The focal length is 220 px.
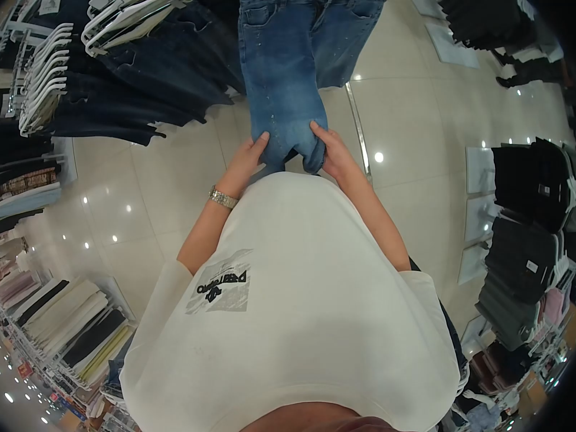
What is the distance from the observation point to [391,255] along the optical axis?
1.337 feet

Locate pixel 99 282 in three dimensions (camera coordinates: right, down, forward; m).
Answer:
(-1.947, 0.717, 1.588)

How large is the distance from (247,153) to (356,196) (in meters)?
0.25

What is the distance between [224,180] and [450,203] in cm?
204.0

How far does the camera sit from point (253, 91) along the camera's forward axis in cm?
52.4

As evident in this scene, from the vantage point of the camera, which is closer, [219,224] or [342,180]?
[219,224]

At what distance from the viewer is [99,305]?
53.69 inches

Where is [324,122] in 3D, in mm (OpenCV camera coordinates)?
(83, -204, 447)

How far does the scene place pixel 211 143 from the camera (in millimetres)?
1438

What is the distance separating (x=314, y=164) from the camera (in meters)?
0.50

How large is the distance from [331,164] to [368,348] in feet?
1.24

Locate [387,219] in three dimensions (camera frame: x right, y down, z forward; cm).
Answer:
(21.2, 0.9, 43.6)

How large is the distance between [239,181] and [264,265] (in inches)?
9.39

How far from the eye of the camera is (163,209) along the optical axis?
60.52 inches

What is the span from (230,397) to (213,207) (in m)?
0.35

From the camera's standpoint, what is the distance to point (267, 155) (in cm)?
47.8

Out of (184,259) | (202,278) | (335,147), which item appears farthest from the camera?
(335,147)

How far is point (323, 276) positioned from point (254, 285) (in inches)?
3.16

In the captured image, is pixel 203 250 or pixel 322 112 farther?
pixel 322 112

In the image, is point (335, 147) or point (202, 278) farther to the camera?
point (335, 147)

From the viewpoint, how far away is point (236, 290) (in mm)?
222

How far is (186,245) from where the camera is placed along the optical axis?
1.351ft

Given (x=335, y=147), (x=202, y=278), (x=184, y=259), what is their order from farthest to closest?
(x=335, y=147)
(x=184, y=259)
(x=202, y=278)
